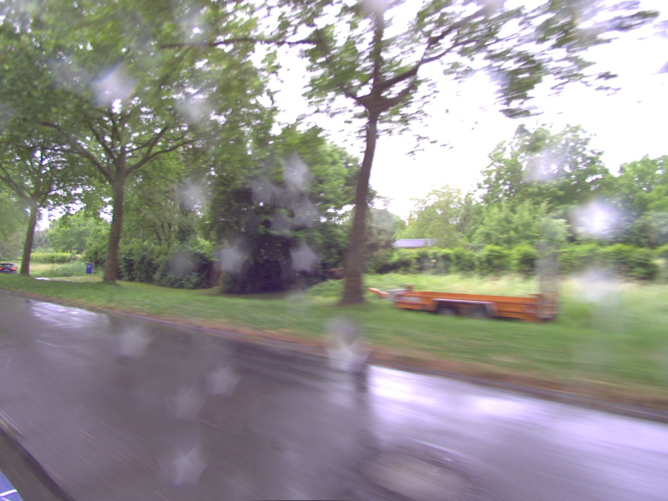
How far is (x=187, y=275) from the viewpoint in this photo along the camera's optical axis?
30.8 meters

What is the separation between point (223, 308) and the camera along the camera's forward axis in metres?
9.30

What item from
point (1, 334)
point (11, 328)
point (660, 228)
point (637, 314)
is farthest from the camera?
point (660, 228)

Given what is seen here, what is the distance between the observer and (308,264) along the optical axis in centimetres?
2778

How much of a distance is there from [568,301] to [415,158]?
698 centimetres

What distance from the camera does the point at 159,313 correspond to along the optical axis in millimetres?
9332

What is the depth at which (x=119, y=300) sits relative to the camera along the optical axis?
37.4 ft

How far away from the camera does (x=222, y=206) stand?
24.3 m

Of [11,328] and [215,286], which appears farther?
[215,286]

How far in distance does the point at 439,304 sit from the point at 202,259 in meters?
21.6

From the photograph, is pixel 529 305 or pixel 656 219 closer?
pixel 529 305

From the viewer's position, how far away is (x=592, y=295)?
14.7 m

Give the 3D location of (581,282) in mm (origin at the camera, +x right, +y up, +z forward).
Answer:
(9036, -1154, 15993)

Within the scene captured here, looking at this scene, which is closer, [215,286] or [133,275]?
[215,286]

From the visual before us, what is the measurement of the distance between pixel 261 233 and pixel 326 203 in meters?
4.81

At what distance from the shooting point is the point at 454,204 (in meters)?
38.7

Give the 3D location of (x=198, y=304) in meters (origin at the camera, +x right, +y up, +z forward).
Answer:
(-3.22, -1.25, 9.71)

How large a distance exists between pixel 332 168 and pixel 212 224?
335 inches

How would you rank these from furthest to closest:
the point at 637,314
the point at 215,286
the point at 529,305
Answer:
1. the point at 215,286
2. the point at 637,314
3. the point at 529,305

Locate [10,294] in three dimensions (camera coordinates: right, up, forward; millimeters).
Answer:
(-13246, -1733, 16166)

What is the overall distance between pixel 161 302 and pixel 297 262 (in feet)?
52.1

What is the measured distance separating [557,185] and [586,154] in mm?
4278

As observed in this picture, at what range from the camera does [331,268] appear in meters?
29.1
